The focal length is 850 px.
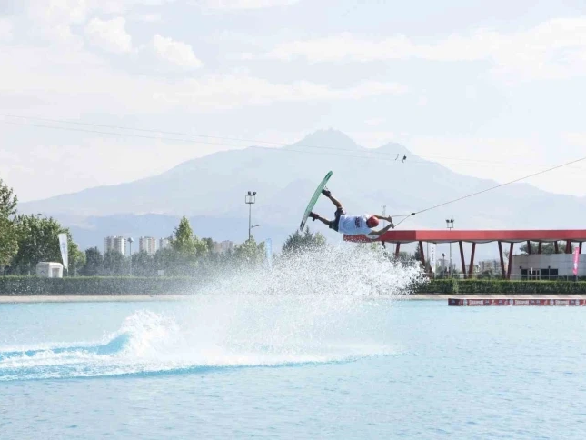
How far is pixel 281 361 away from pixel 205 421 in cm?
829

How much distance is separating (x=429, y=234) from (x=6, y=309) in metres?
39.5

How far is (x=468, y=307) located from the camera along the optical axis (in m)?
64.0

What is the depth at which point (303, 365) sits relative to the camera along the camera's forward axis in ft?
91.8

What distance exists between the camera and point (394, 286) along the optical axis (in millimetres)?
74361

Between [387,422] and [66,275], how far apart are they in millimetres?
62204

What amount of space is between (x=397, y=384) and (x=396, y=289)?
4993 cm

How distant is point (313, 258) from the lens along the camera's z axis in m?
75.4

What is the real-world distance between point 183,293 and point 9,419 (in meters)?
52.6

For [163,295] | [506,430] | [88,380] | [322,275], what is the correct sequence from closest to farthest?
[506,430] → [88,380] → [322,275] → [163,295]

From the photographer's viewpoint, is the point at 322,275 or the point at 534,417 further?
the point at 322,275

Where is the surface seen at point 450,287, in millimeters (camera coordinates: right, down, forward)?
(14024, 6040, 75727)

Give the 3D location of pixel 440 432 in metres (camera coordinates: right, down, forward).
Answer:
(3.38, 4.88, 19.51)

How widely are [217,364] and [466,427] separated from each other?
32.2 feet

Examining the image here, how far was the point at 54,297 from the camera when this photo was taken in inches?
2654

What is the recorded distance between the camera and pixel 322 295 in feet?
133

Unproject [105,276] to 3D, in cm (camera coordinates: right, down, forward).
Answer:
(-1652, 501, 7496)

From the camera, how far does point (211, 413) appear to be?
69.0 ft

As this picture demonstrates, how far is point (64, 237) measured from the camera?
7853 cm

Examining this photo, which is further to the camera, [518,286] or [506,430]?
[518,286]

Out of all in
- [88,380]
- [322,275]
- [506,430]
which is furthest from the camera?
[322,275]

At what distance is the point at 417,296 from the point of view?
72.5m

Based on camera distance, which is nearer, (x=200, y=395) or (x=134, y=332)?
(x=200, y=395)
